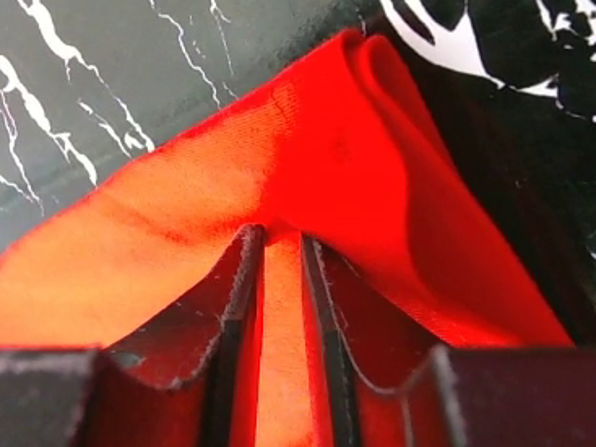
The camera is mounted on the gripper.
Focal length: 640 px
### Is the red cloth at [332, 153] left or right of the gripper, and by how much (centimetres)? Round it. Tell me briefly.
Just about 1 cm to the right.

